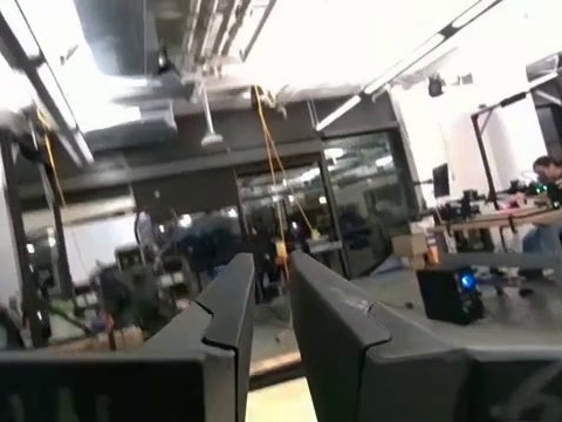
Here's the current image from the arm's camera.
[request] Which of these is closer to the viewer: the spot at x=289, y=156 or the spot at x=111, y=50?
(A) the spot at x=289, y=156
(B) the spot at x=111, y=50
[reply] (B) the spot at x=111, y=50
[request] Where along the depth axis is the spot at x=149, y=93, counting from the camera?
(A) 670 cm
(B) 385 cm
(C) 221 cm
(D) 127 cm
[reply] (B) 385 cm
[request] Judge whether the spot at x=90, y=171 lies more than 200 cm away from the camera.
(A) No
(B) Yes
[reply] (B) Yes
[request] ok so the spot at x=296, y=405 and the spot at x=253, y=175, which one is further away from the camera in this shot
(A) the spot at x=253, y=175
(B) the spot at x=296, y=405
[reply] (A) the spot at x=253, y=175
[request] What's the z-distance of the spot at x=4, y=237 from the camera?
(A) 80 cm
(B) 165 cm
(C) 704 cm
(D) 341 cm
[reply] (D) 341 cm
